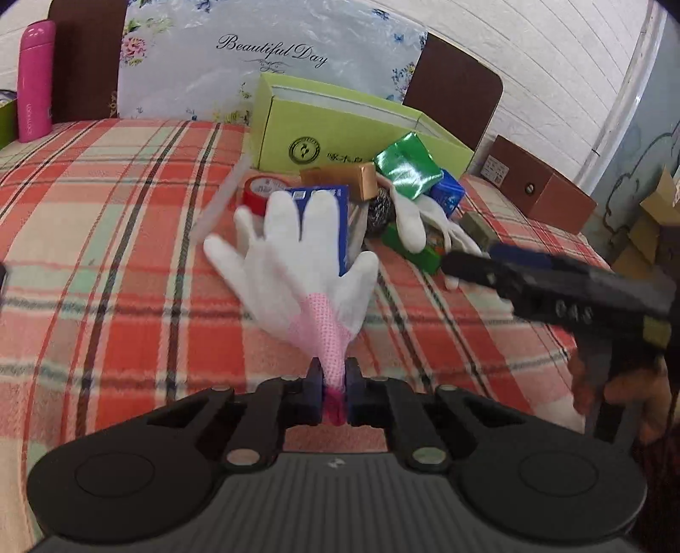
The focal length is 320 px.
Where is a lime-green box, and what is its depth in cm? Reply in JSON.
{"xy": [305, 123], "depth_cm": 30.0}
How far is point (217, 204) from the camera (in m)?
0.258
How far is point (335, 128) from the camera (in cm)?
31.2
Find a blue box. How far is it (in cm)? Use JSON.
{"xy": [301, 195], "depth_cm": 22.5}
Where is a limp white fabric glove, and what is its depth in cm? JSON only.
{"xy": [287, 281], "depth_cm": 17.1}
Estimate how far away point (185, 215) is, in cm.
24.4
